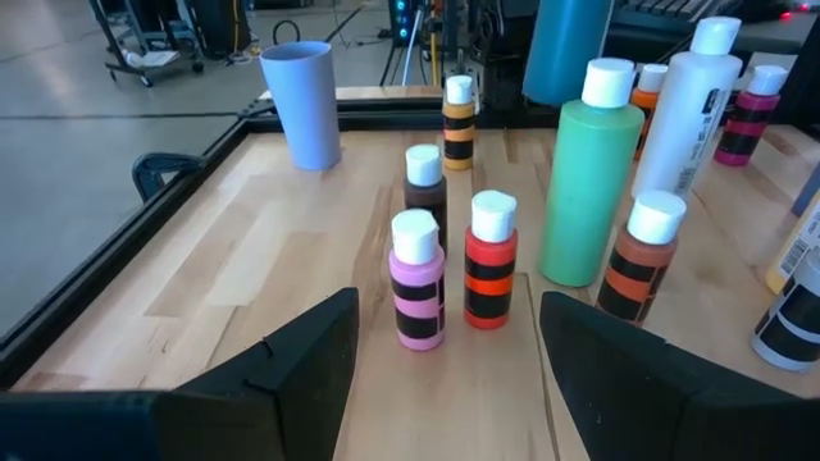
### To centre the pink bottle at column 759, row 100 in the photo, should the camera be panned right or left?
right

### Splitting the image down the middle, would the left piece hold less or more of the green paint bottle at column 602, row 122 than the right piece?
less

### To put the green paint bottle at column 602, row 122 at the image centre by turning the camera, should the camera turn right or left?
right

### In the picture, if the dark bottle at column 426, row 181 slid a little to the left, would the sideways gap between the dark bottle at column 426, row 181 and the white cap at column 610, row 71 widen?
yes

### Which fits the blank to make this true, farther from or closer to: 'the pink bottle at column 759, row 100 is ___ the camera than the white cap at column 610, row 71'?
farther from

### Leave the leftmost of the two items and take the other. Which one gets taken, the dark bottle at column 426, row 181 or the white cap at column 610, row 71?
the white cap

